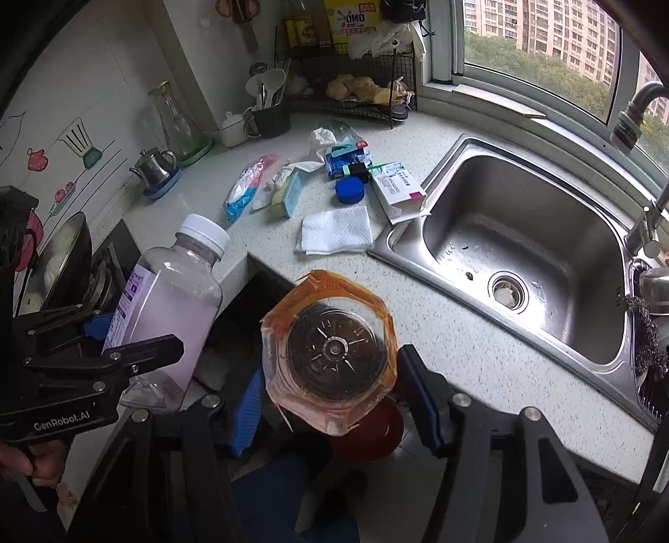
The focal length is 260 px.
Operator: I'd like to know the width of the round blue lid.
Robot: I'd say 1.7 inches.
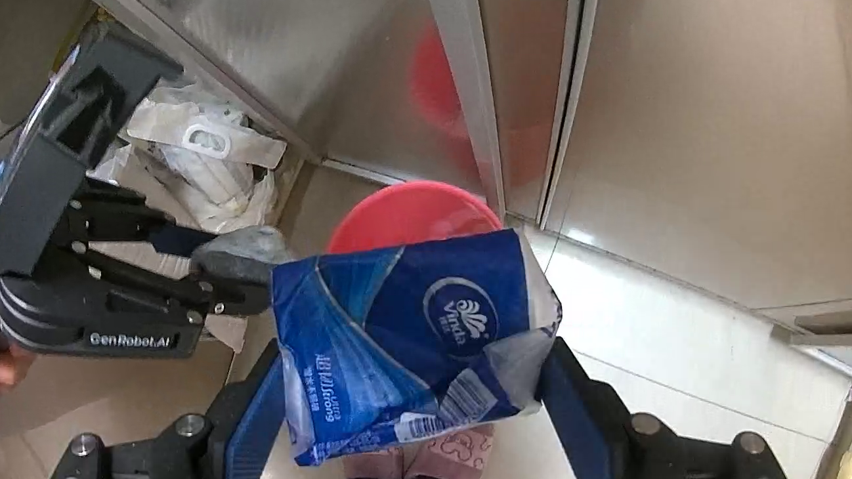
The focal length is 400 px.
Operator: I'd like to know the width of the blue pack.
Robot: I'd say 2.0 inches.
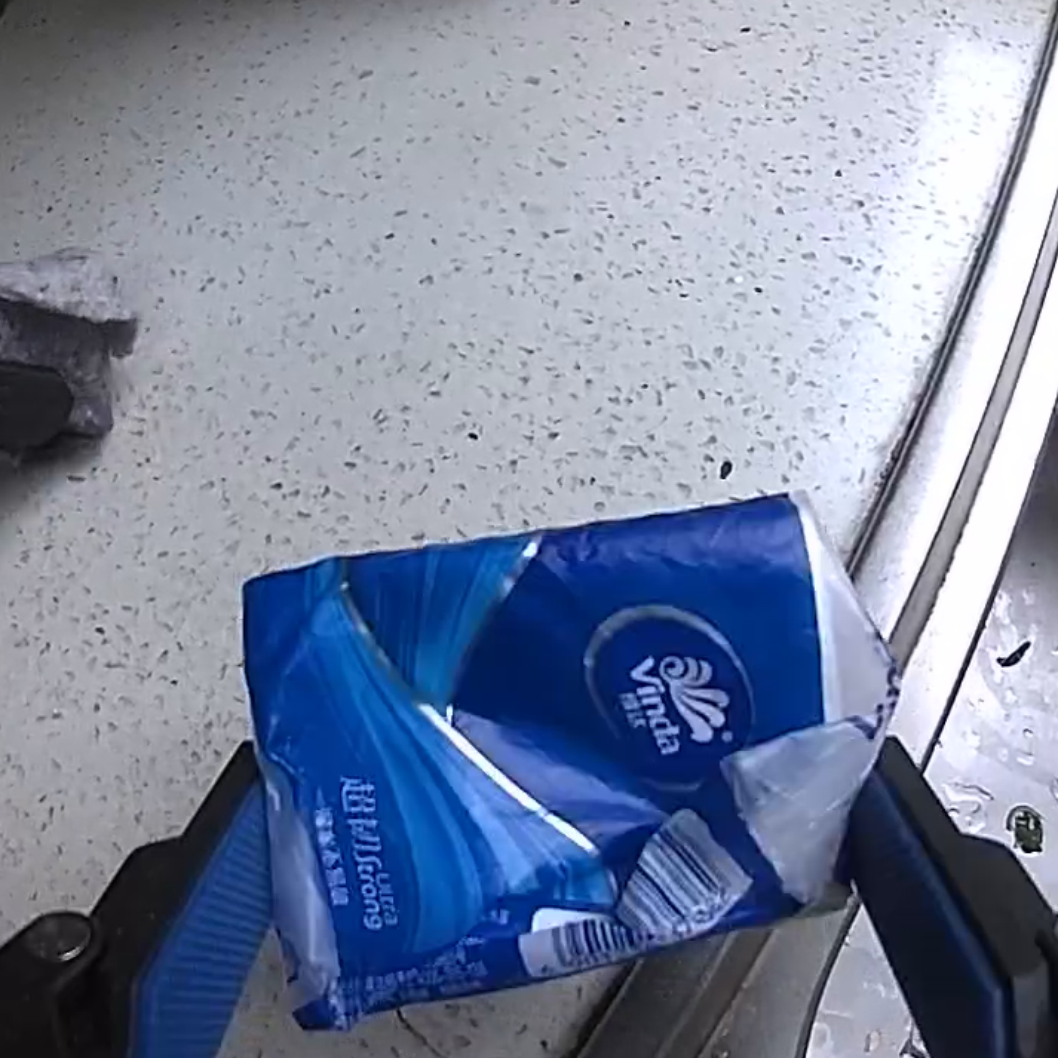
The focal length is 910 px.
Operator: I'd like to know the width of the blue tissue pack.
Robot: I'd say 2.0 inches.
